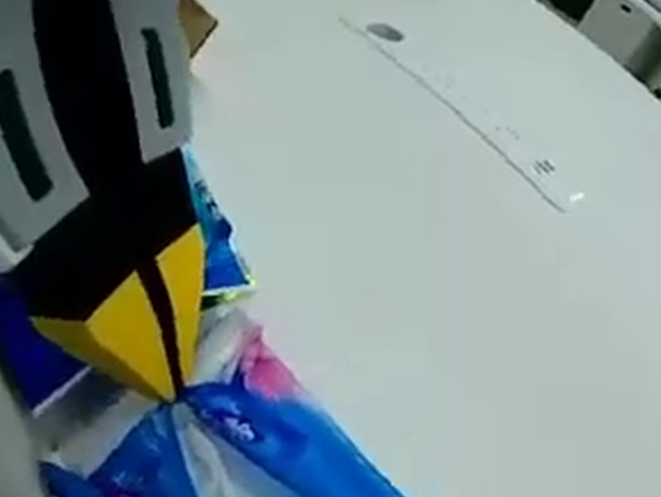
Distance of pixel (524, 434) from the lens (meters)?
Approximately 0.207 metres
Distance of pixel (472, 177) from the lens (meters)?
Approximately 0.328 metres
Distance of pixel (433, 12) from the lens (meters)?
Approximately 0.551 metres
Distance of pixel (620, 42) from the lens (meters)?
Approximately 2.384 metres
Distance of pixel (394, 353) from the lens (meters)?
Approximately 0.219 metres
